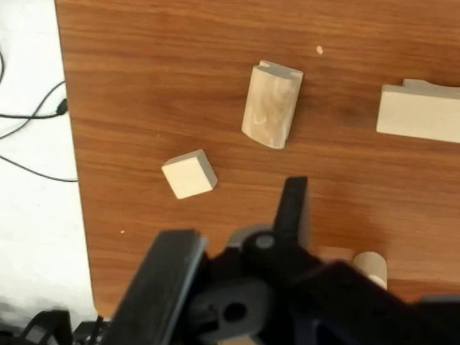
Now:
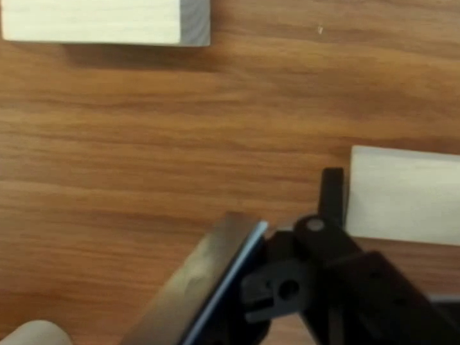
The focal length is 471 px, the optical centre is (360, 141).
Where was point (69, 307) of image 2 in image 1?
[384, 247]
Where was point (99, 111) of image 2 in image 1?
[416, 152]
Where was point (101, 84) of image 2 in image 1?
[420, 139]
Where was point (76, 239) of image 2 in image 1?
[393, 214]
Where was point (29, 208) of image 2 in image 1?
[369, 199]
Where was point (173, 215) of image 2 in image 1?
[449, 204]
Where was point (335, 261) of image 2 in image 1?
on the gripper
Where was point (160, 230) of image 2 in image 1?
[441, 211]
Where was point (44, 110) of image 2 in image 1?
[385, 150]
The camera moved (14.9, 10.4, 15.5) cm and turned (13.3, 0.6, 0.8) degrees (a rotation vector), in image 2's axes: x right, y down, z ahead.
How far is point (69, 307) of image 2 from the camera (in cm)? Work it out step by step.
Same point in image 1: (384, 247)
Lens distortion: small
Without the rotation = (384, 247) rotated by (-13.3, -0.6, -0.8) degrees = (383, 370)
Shift in x = 383 − 69 = 314 px
Pixels from centre = 383 − 360 = 23 px
Depth = (focal length × move right − pixels from centre × move ahead) ÷ shift = (471 × 14.9 − 23 × 15.5) ÷ 314 = (7017.9 − 356.5) ÷ 314 = 6661.4 ÷ 314 = 21.2 cm
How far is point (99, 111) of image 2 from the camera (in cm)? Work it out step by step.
Same point in image 1: (416, 152)
Lens distortion: small
Without the rotation = (416, 152) rotated by (-13.3, -0.6, -0.8) degrees = (414, 263)
Shift in x = 414 − 99 = 315 px
Pixels from centre = 414 − 360 = 54 px
Depth = (focal length × move right − pixels from centre × move ahead) ÷ shift = (471 × 14.9 − 54 × 15.5) ÷ 315 = (7017.9 − 837) ÷ 315 = 6180.9 ÷ 315 = 19.6 cm
